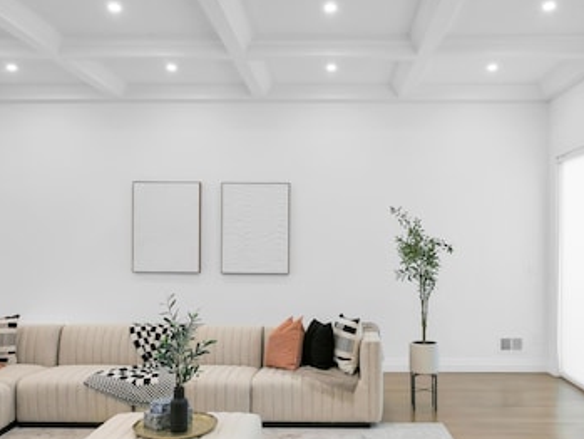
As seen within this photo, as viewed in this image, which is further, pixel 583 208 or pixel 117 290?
pixel 117 290

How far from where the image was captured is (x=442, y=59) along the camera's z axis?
532cm

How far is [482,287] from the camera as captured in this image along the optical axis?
643 cm

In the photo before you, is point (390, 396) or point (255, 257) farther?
point (255, 257)

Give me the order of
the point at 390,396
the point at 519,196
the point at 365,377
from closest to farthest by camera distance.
the point at 365,377
the point at 390,396
the point at 519,196

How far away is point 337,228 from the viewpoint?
6616 millimetres

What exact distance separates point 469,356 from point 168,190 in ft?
12.4

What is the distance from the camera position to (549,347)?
627cm

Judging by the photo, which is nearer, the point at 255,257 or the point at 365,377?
the point at 365,377

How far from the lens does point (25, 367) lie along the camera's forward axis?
500cm

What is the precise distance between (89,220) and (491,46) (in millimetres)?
4563

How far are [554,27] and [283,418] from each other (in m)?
3.77

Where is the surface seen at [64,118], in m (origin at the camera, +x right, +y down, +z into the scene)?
(-2.51, -1.11, 6.93)

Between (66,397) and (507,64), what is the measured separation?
4.86m

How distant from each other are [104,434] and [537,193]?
5.10m

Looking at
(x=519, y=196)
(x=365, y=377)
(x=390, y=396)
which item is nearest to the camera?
(x=365, y=377)

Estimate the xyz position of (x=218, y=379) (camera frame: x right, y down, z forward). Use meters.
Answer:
(-0.56, 1.23, 4.59)

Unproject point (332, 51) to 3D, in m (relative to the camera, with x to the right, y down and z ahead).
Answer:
(0.35, -1.40, 5.11)

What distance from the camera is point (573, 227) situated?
19.6 ft

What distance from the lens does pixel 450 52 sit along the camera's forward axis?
202 inches

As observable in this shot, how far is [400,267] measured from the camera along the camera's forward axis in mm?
6454

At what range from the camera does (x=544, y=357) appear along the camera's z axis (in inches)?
249

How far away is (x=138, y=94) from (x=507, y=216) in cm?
426
